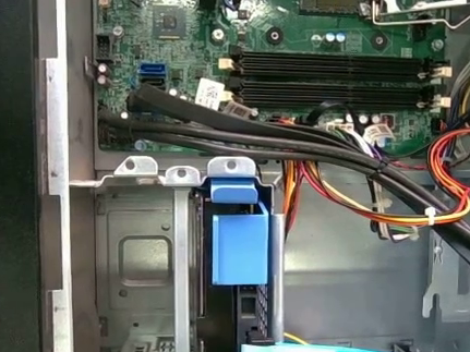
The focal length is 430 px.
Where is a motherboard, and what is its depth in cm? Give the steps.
Pixel: (260, 25)
Edges: (95, 45), (443, 49)
Apparent size = √((443 − 95)² + (49 − 45)²) = 348 px
Physical size ≈ 24.1 cm
Depth = focal length × physical size / apparent size = 430 × 24.1 / 348 = 29.8 cm
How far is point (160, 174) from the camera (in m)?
0.158
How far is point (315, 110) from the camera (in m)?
0.271
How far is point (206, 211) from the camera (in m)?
0.162
